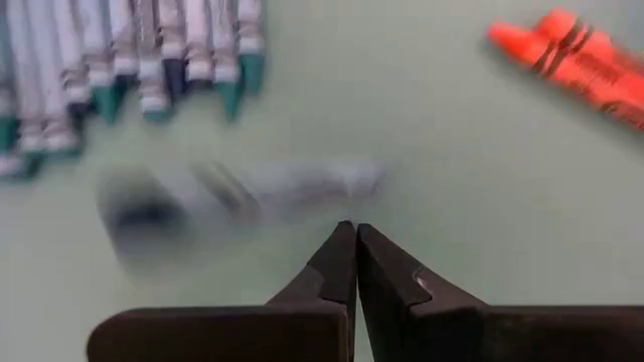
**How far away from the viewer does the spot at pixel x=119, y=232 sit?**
Roughly 11 cm.

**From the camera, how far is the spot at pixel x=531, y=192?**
Roughly 11 cm.

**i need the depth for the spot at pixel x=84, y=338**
Roughly 11 cm.

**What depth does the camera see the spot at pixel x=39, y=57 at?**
Roughly 12 cm.

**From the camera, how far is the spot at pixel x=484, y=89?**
Roughly 11 cm.

